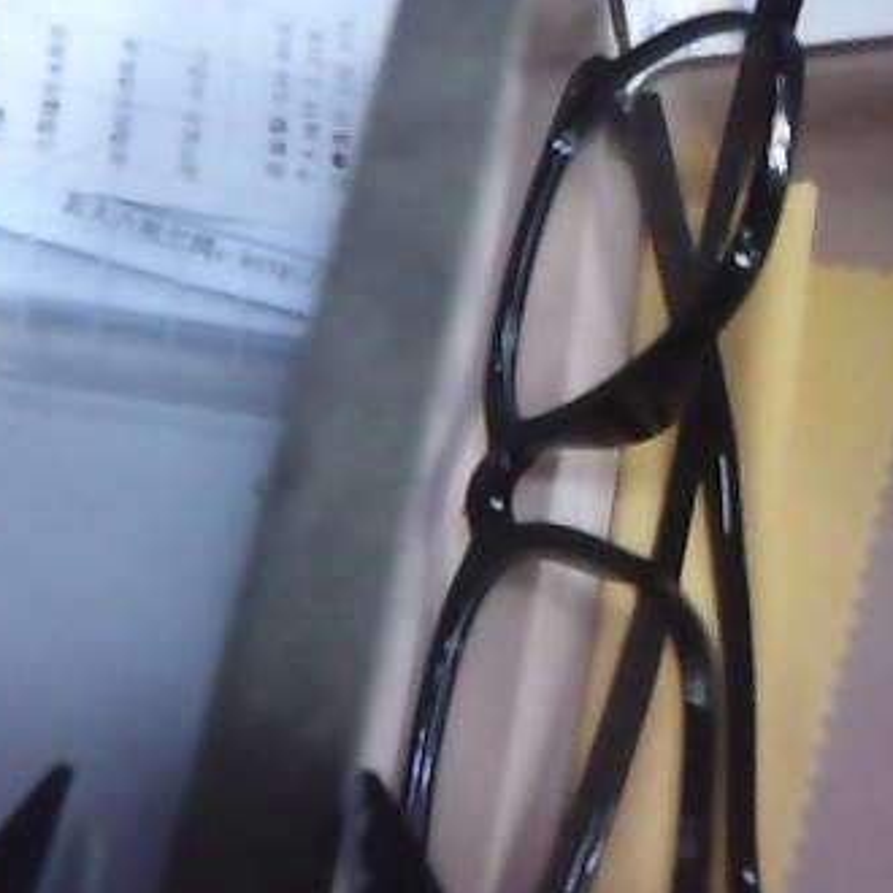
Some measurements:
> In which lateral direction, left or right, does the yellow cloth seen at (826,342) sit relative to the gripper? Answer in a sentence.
In the photo, the yellow cloth seen at (826,342) is found to the right of the gripper.
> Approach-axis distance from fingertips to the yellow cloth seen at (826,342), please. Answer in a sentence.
The remaining forward travel before the fingers are even with the yellow cloth seen at (826,342) is 8.9 cm.
